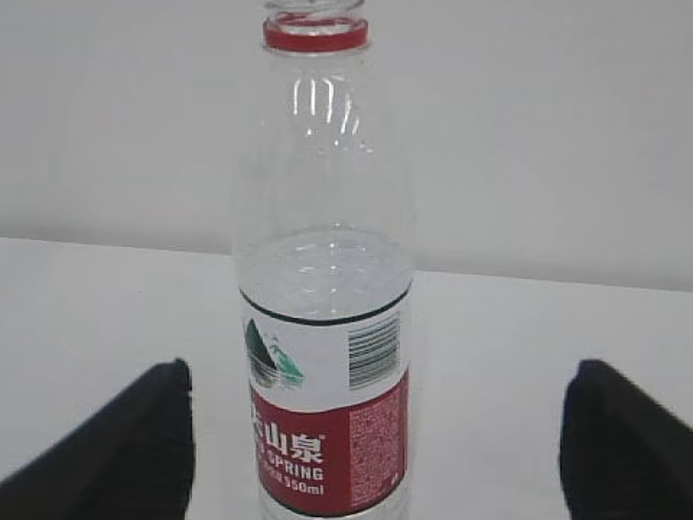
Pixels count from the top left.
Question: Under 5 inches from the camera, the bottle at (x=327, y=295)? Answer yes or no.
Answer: No.

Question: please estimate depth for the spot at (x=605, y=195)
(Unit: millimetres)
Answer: 466 millimetres.

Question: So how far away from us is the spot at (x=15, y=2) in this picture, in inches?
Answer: 18.7 inches.

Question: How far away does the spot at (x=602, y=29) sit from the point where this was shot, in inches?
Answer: 16.3 inches.

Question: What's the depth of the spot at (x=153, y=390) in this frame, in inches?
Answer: 4.1 inches.

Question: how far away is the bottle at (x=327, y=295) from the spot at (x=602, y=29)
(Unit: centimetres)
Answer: 28.8 centimetres.

